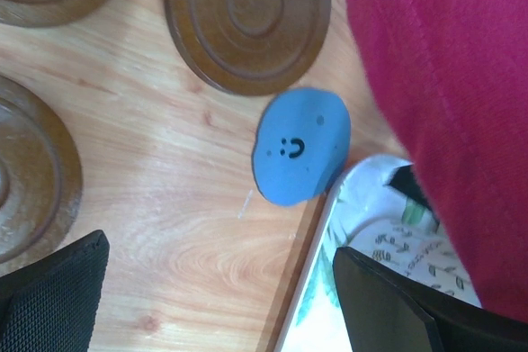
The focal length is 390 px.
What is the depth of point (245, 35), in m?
0.23
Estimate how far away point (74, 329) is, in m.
0.12
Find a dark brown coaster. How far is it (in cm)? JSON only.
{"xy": [25, 2], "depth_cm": 17.7}
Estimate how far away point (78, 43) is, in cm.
20.1
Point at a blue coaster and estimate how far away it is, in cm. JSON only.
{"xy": [303, 131], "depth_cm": 27.6}
